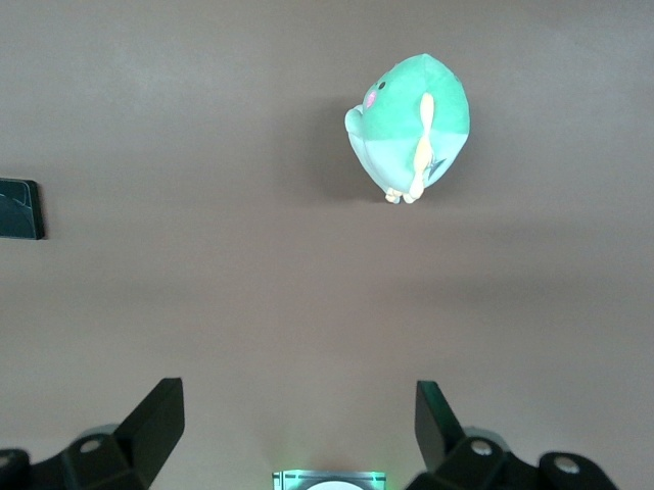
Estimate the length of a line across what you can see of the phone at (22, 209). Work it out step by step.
Actual size: about 8.3 cm
Opposite edges: (22, 180), (22, 238)
Size in the image = 238 - 180 = 58 px
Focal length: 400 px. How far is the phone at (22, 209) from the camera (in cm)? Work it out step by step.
Distance = focal length * actual size / size in the image = 400 * 8.3 / 58 = 57.2 cm
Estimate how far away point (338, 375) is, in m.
0.626
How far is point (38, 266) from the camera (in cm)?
58.7
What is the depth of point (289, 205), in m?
0.554
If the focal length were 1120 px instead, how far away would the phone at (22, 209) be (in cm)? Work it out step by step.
Distance = focal length * actual size / size in the image = 1120 * 8.3 / 58 = 160.3 cm
